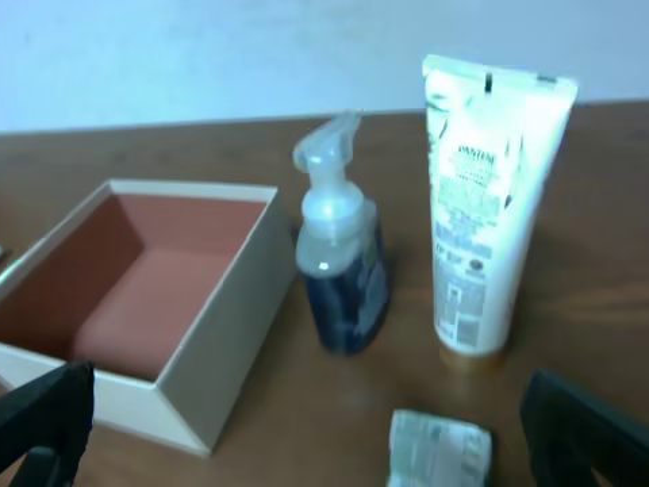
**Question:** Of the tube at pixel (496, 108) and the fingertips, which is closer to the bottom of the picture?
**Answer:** The fingertips are closer to the bottom edge than the tube at pixel (496, 108).

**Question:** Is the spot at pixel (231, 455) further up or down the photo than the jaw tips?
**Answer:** In the photo, the spot at pixel (231, 455) appears further down.

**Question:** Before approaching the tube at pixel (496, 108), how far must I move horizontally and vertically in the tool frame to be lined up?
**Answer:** To center the tube at pixel (496, 108) on the tool axis, the gripper moves 3.3in right and 1.8in up.

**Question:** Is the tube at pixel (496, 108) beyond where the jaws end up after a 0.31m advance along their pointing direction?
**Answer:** No.

